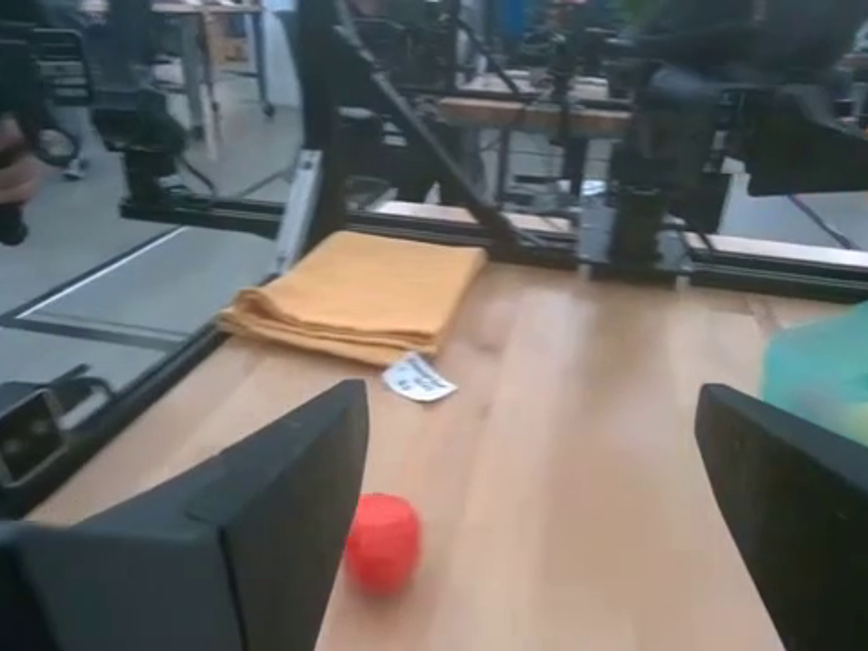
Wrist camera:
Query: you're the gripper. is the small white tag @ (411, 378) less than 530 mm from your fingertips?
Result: Yes
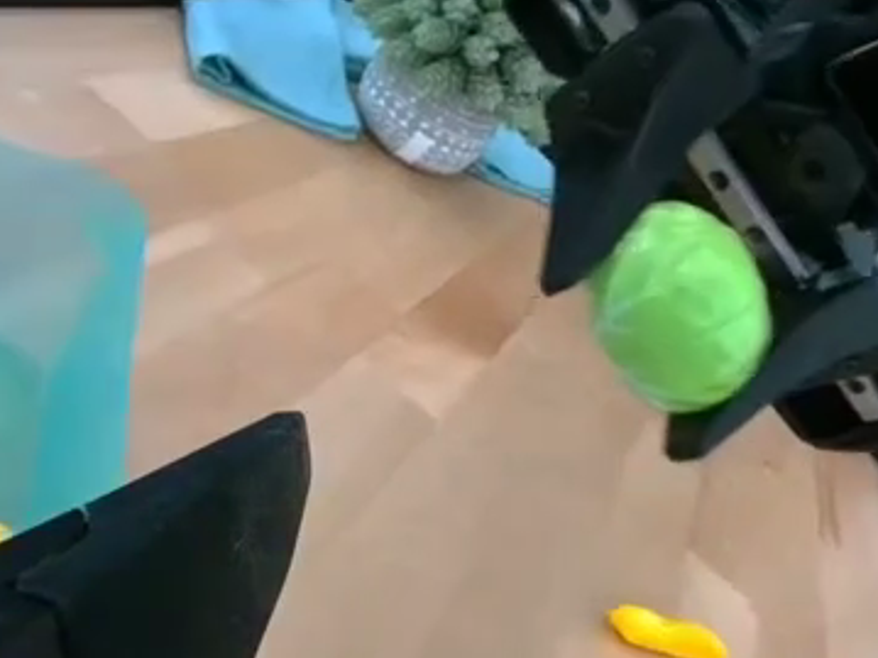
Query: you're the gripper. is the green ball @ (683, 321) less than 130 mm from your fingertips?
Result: Yes
